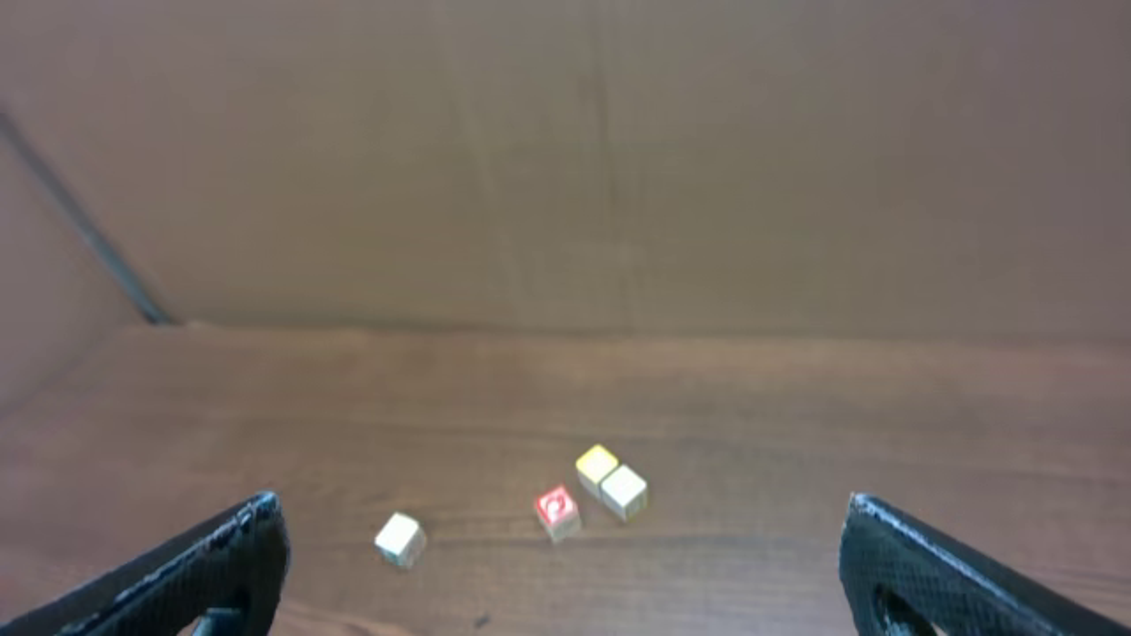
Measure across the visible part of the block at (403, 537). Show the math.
Physical span ~ 4.0 cm
Edge pixels: (386, 559), (416, 522)
Apparent span = sqrt((416 - 386)**2 + (559 - 522)**2) = 48 px
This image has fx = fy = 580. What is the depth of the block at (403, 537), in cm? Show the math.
Depth = focal length * physical span / apparent span = 580 * 4.0 / 48 = 48.3 cm
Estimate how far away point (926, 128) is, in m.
0.490
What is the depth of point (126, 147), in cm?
75.8
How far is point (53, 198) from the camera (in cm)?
86.0
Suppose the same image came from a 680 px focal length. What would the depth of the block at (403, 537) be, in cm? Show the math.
Depth = focal length * physical span / apparent span = 680 * 4.0 / 48 = 56.7 cm
